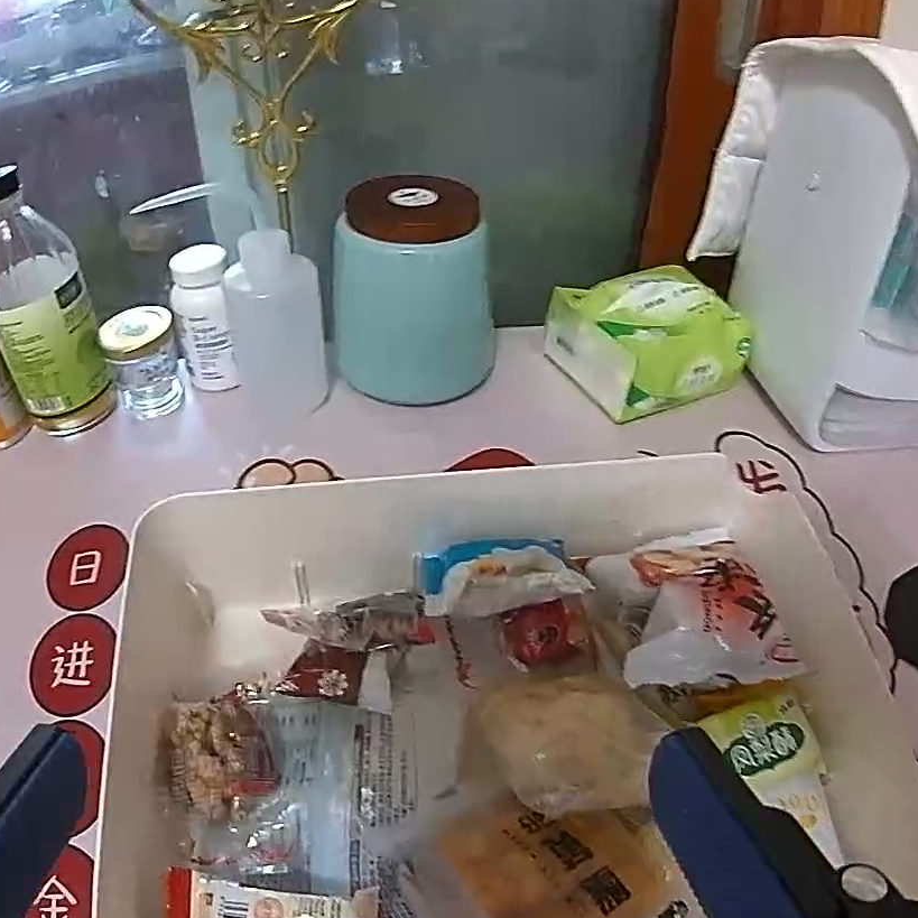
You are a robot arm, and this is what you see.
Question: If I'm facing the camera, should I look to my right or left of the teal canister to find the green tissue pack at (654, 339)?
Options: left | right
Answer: left

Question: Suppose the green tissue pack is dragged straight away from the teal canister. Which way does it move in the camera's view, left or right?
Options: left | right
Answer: right

